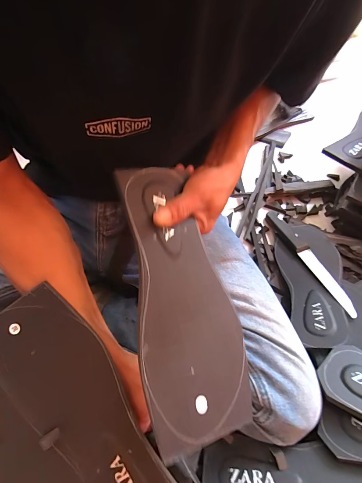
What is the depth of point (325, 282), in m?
0.43
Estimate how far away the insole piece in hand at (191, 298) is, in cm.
25.7
